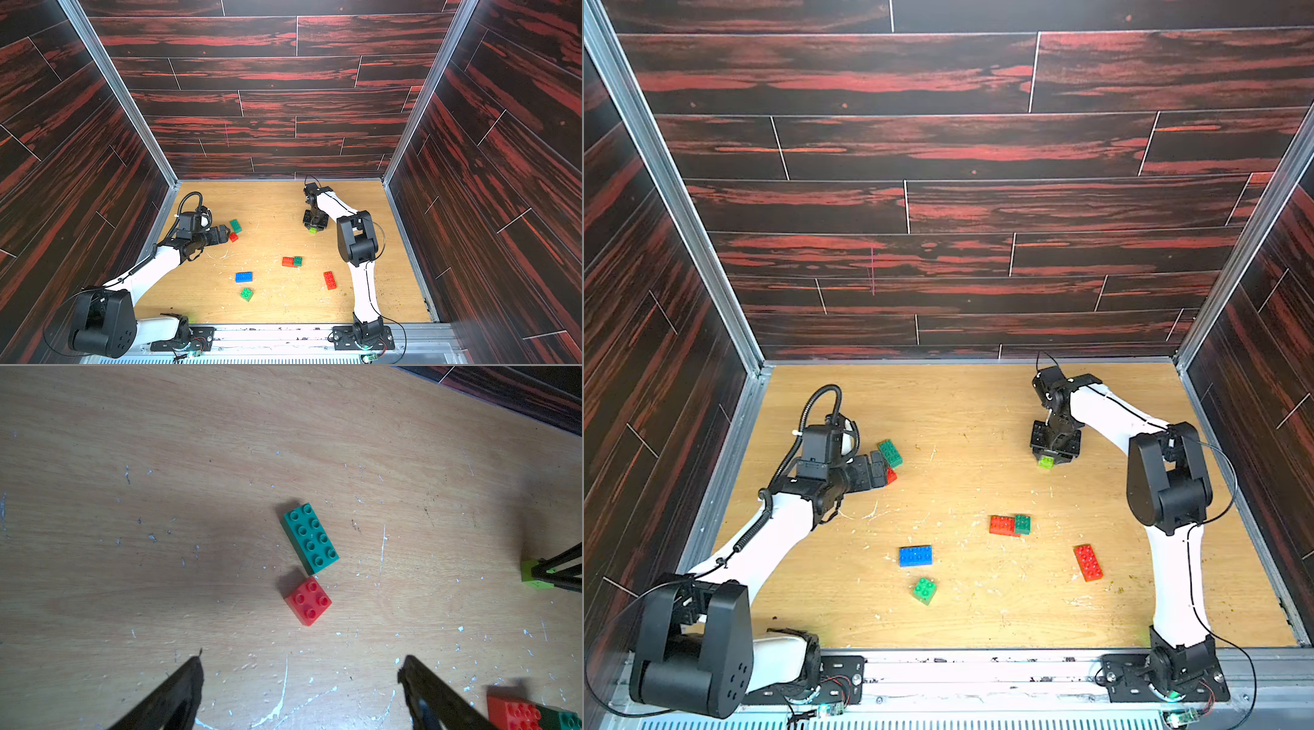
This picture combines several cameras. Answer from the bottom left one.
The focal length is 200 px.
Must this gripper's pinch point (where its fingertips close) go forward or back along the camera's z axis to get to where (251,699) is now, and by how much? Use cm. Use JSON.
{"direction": "forward", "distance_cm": 8.1}

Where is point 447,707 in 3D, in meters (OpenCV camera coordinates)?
(0.048, 0.047, 0.065)

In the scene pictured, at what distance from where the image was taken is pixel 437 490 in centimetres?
30.4

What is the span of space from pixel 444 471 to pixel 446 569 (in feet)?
0.493

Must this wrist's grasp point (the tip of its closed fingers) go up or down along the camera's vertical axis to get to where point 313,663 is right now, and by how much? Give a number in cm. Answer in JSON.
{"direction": "down", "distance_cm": 5.3}

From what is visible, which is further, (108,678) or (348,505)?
(348,505)

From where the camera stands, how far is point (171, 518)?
0.626ft

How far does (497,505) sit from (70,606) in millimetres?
554

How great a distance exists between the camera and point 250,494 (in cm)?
21.9

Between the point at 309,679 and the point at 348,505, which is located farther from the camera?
the point at 348,505

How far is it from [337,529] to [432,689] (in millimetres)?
181

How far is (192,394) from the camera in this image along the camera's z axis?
0.227 metres

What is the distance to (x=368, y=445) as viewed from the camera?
28.6 centimetres

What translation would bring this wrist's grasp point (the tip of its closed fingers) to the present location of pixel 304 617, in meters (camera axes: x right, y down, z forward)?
(0.007, 0.008, 0.094)

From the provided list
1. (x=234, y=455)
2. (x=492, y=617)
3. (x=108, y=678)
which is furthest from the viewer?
(x=492, y=617)

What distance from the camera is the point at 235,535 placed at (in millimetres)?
205

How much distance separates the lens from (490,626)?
27.4 cm

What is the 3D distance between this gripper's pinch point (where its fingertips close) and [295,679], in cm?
11.4

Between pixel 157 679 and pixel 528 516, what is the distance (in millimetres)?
576

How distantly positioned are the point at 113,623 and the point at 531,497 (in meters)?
0.637

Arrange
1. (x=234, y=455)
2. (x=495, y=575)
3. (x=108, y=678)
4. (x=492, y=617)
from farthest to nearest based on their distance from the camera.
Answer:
(x=495, y=575) > (x=492, y=617) > (x=234, y=455) > (x=108, y=678)

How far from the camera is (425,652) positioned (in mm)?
236

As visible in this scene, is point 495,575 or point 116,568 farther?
point 495,575

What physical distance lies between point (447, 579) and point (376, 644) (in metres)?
0.139

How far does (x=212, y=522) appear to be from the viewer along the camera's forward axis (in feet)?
0.658

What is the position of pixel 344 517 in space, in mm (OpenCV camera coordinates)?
(59, -36, 246)

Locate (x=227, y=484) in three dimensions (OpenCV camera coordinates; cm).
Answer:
(-7.2, -6.4, 21.4)
